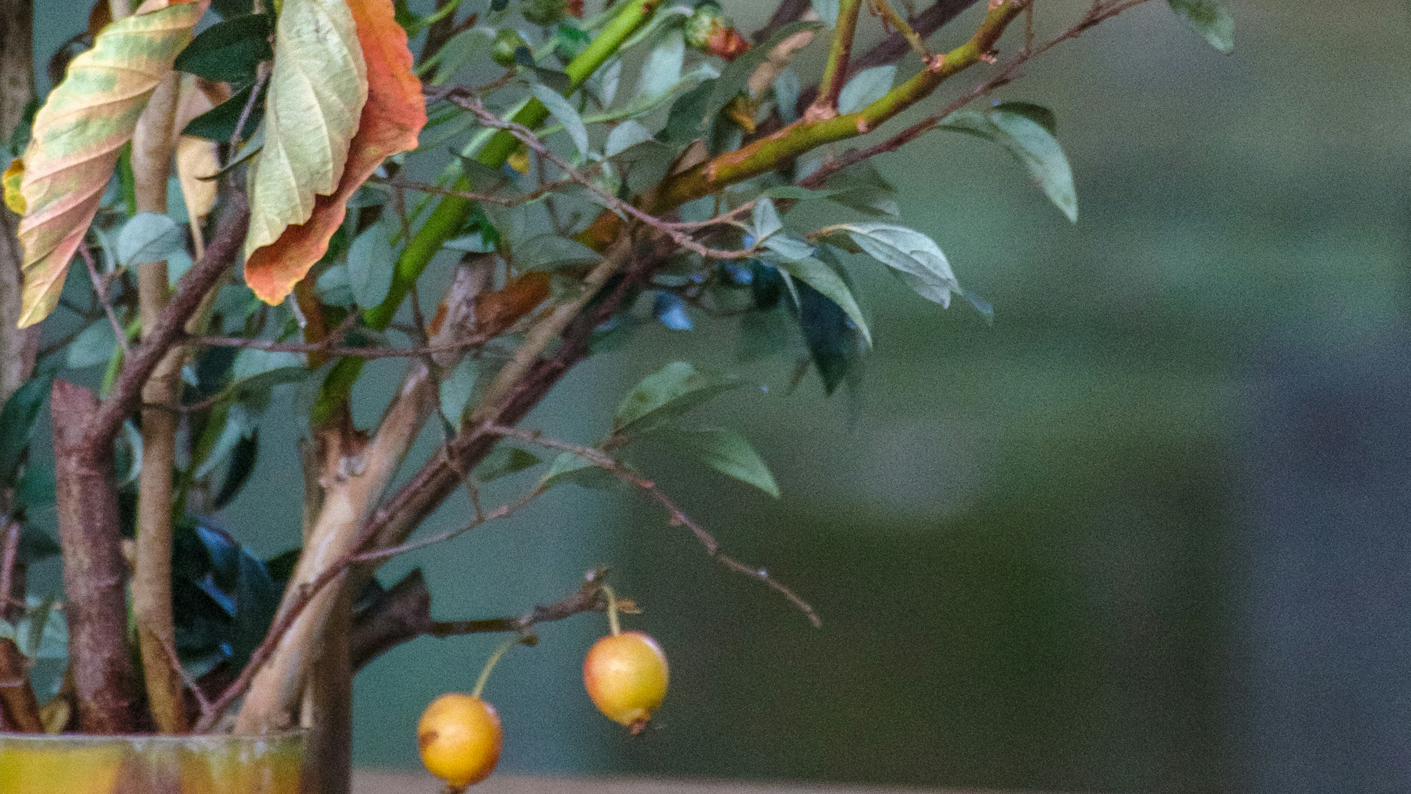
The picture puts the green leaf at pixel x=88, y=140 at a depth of 43.0 inches.
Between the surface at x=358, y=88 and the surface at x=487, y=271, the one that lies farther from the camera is the surface at x=487, y=271.
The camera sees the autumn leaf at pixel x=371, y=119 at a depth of 40.8 inches.
